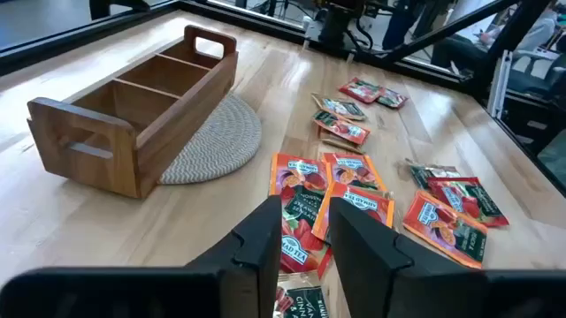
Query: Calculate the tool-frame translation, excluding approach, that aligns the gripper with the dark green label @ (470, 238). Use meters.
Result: right 0.165, then down 0.104
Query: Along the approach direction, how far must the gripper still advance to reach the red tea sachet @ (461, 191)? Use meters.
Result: 0.197
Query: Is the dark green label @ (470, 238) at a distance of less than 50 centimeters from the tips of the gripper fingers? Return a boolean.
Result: True
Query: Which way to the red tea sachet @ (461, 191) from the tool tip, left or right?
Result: right
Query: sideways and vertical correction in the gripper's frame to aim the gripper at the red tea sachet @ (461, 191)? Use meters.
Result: right 0.190, then down 0.087
